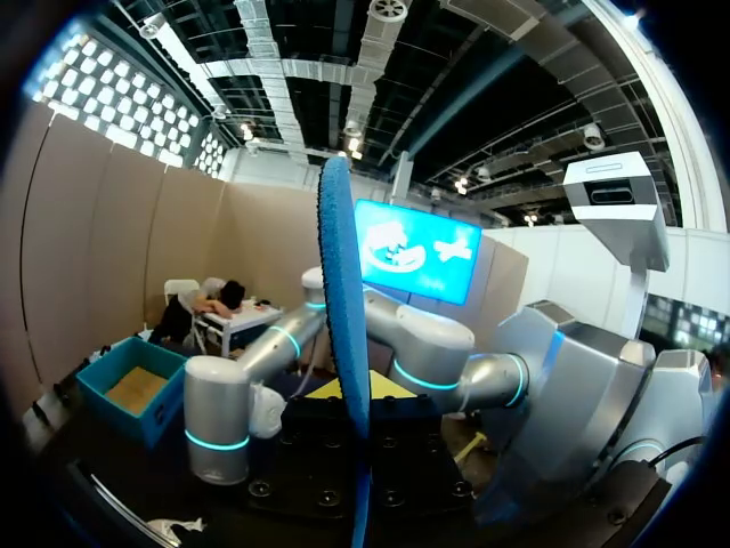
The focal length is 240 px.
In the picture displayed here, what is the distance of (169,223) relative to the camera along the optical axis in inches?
72.32

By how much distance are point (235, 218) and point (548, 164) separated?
19.267 ft

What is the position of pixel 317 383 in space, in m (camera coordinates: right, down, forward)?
(-0.216, 0.490, 1.061)

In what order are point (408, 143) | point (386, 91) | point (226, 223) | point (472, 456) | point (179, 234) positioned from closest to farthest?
point (472, 456) → point (179, 234) → point (226, 223) → point (386, 91) → point (408, 143)

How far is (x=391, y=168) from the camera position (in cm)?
685.0

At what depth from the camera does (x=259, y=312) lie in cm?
195.0

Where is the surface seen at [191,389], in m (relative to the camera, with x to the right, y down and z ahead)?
(-0.215, 0.137, 0.221)

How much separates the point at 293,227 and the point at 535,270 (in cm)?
298.4

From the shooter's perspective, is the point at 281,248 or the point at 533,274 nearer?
the point at 281,248

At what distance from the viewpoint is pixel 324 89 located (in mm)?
3956

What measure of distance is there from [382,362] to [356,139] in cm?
548.9

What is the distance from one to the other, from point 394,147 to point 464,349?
6.713 metres

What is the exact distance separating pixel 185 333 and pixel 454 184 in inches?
296.25

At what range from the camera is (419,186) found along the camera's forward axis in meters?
7.105

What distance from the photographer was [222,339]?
56.92 inches

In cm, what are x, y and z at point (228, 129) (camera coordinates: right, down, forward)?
(-416.0, -464.7, 553.8)

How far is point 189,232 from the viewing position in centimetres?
209.4

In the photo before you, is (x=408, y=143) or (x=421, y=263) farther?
(x=408, y=143)

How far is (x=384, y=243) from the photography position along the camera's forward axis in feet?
6.186

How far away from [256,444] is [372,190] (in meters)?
7.273

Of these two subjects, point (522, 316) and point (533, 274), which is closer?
point (522, 316)

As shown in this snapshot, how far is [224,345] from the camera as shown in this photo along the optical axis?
1.454 meters

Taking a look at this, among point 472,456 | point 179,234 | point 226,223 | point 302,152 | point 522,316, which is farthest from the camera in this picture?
point 302,152
